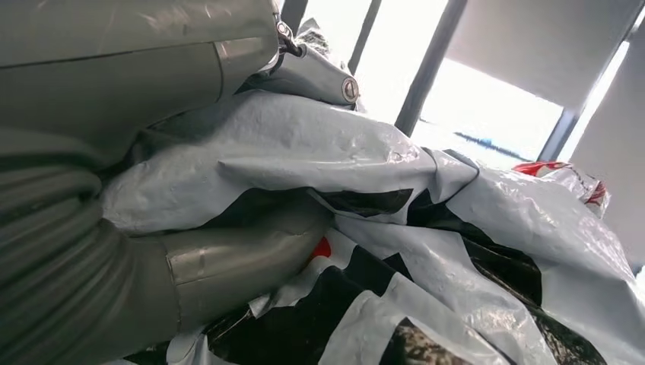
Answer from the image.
Q1. Let me know the depth of pixel column 371, row 87.
A. 7.2 ft
B. 14.1 ft
C. 27.5 ft
A1. A. 7.2 ft

